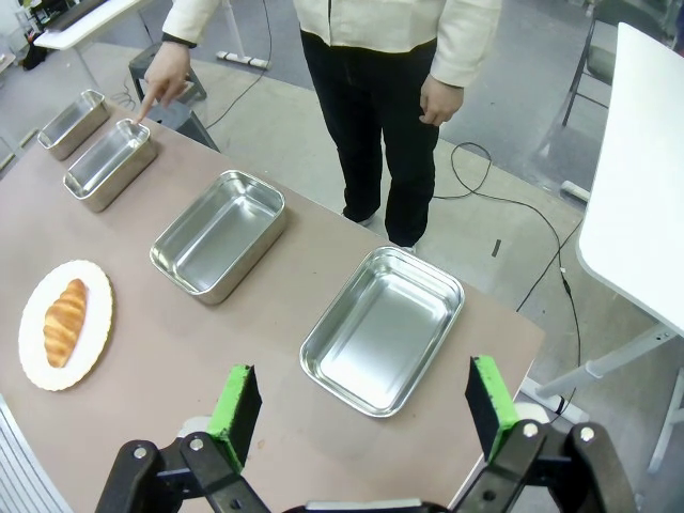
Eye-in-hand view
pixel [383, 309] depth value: 49.0 centimetres.
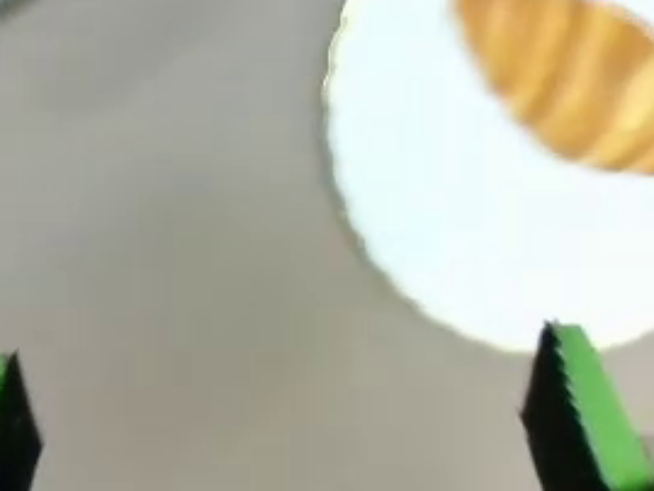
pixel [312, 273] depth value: 40.4 centimetres.
